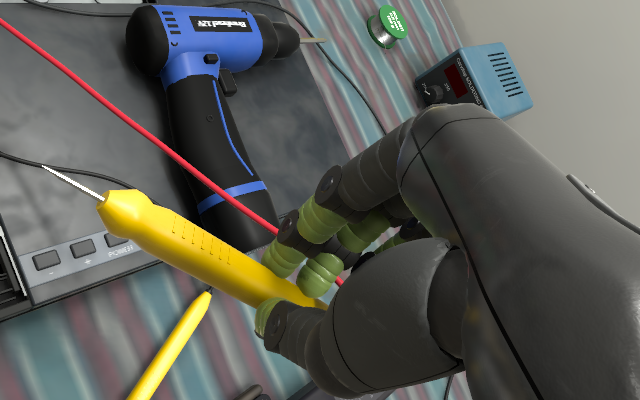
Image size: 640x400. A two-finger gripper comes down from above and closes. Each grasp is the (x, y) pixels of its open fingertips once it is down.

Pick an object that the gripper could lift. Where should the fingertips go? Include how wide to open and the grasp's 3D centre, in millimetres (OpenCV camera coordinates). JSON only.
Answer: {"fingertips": [[367, 9], [398, 51]], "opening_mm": 75, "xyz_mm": [91, -245, 730]}

